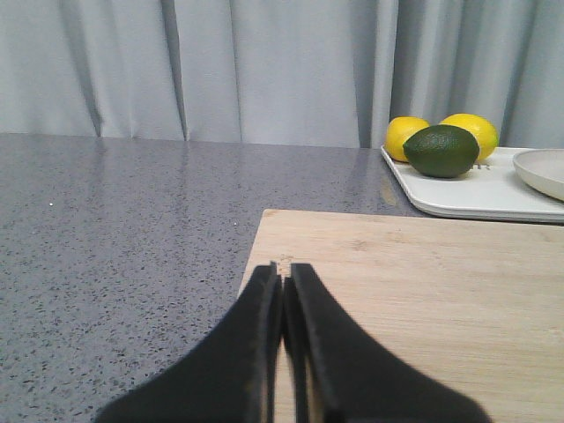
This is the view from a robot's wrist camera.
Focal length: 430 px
depth of the tray seen at (459, 196)
Tell me briefly.
Roughly 484 millimeters.

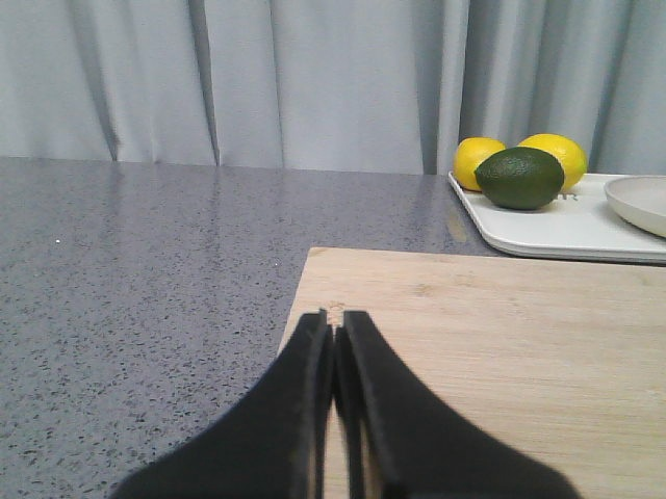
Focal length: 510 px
depth of pixel (615, 283)
Tell me briefly.
Roughly 351 millimeters.

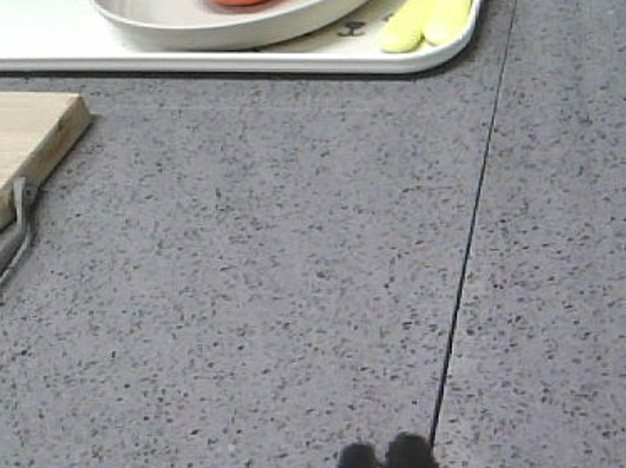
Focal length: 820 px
depth of pixel (283, 171)
Tell me briefly.
Roughly 392 millimeters.

